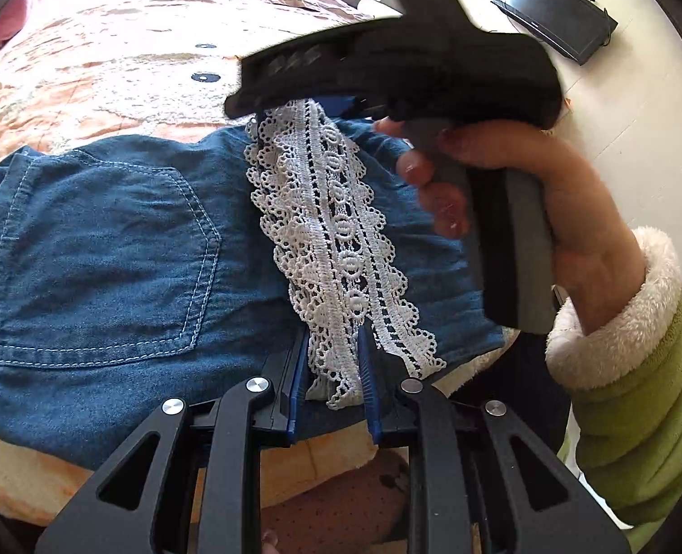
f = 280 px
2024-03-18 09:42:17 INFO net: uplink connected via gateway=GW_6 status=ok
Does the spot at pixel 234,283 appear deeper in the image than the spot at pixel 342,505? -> nope
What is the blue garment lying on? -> It is lying on a light orange and cream patterned cloth.
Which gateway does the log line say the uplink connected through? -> GW_6
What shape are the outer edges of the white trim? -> The edges are scalloped, with a row of small rounded curves.
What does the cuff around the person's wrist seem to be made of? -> It seems to be made of soft, fluffy fleece.
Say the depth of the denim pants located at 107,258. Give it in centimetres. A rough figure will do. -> 8cm
